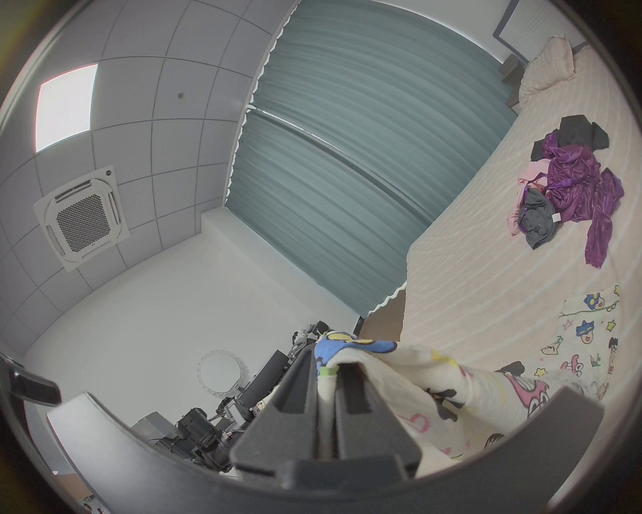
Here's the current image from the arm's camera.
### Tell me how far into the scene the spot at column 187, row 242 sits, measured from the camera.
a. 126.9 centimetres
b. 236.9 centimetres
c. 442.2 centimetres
b. 236.9 centimetres

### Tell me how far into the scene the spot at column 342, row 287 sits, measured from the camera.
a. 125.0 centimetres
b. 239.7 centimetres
b. 239.7 centimetres

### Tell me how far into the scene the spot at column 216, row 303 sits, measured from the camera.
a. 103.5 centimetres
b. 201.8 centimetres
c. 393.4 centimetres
b. 201.8 centimetres

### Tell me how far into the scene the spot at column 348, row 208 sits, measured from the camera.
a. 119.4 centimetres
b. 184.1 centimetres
b. 184.1 centimetres

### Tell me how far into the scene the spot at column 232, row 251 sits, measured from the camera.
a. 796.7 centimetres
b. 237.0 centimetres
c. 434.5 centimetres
b. 237.0 centimetres

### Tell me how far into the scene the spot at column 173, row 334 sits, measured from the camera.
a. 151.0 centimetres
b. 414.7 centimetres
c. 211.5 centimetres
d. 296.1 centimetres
a. 151.0 centimetres

